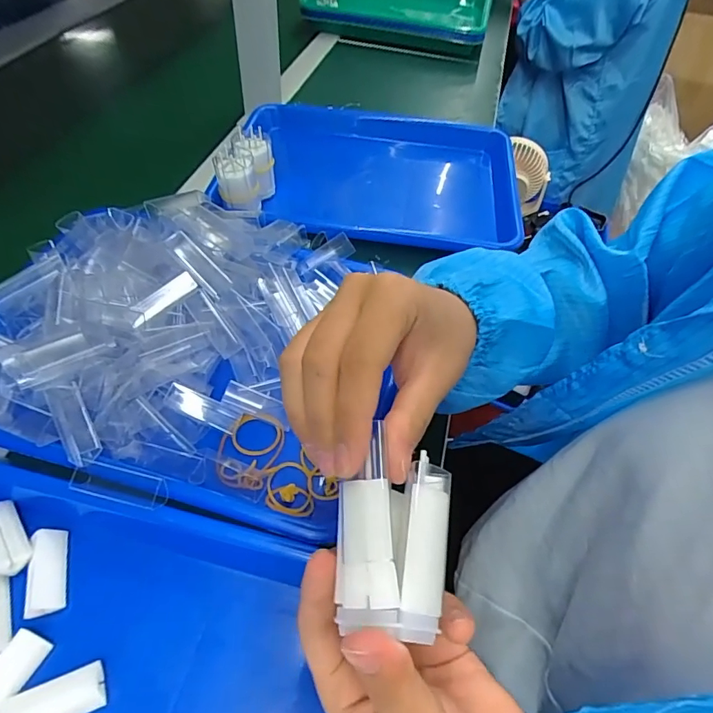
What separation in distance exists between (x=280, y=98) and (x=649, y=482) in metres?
0.80

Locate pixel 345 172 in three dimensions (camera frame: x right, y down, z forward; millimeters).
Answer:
(-16, -254, 653)

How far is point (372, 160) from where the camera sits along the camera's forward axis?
0.65m

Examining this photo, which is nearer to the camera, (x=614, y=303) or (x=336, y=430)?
(x=336, y=430)

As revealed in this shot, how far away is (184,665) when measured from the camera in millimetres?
261

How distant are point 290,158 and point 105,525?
51.2 cm

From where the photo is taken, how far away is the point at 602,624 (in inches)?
9.64

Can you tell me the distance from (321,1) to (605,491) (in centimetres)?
92.6

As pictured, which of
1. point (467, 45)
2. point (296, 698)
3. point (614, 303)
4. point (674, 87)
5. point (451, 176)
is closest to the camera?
point (296, 698)

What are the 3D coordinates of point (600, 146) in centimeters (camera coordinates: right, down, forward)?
(56.8, -48.9, 110.3)

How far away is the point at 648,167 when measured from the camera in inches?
52.38

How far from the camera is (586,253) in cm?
34.5

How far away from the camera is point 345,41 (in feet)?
2.73

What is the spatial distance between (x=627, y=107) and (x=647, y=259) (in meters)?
0.97

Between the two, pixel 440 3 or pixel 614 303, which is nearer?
pixel 614 303

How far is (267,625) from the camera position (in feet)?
0.90

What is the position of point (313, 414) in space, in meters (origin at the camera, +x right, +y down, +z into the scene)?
(-0.018, 0.024, 0.198)

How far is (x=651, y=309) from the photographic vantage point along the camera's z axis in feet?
1.05

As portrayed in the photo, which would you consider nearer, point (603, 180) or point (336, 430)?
point (336, 430)

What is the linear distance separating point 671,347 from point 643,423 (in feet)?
0.14

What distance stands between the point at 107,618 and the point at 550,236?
406 mm

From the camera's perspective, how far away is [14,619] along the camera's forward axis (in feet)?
0.86

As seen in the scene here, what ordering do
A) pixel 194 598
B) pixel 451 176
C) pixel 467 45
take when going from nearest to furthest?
pixel 194 598 → pixel 451 176 → pixel 467 45
